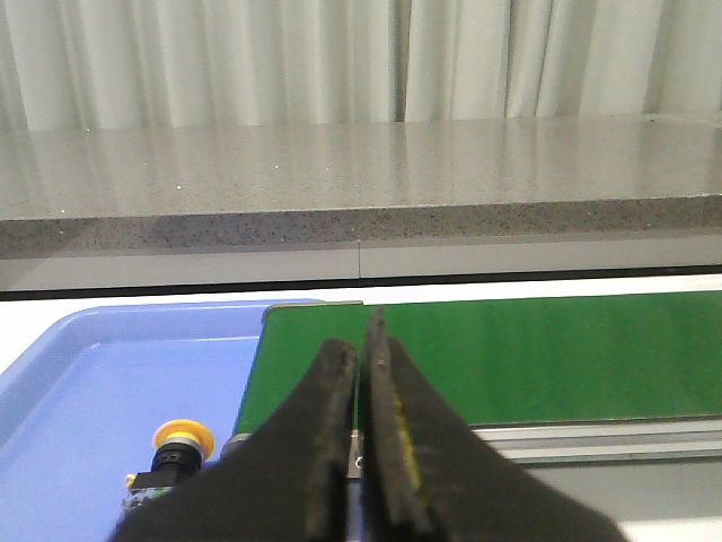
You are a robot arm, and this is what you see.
<question>Between the point at [241, 86] and the light blue plastic tray at [78, 396], what's closest to the camera?</question>
<answer>The light blue plastic tray at [78, 396].</answer>
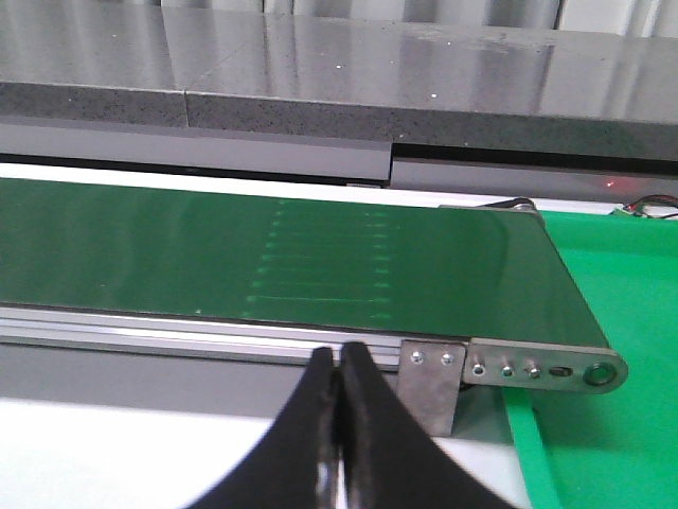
<question>Between the point at [182, 97] and the point at [99, 423], what's closest to the camera?</question>
<answer>The point at [99, 423].</answer>
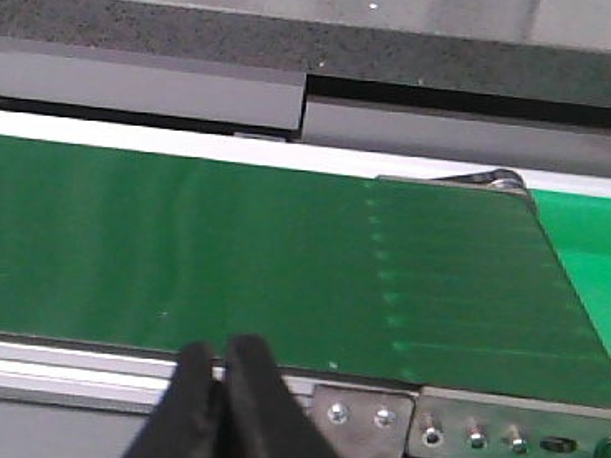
<question>Between the bolted metal bracket at [487, 429] and the point at [469, 219], what's closest to the camera?</question>
<answer>The bolted metal bracket at [487, 429].</answer>
